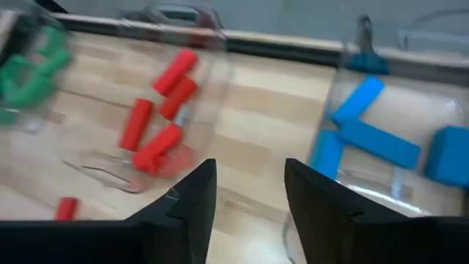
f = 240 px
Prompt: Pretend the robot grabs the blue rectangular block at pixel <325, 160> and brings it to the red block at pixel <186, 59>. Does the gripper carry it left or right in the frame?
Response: left

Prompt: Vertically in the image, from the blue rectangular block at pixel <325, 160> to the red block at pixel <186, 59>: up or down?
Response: up

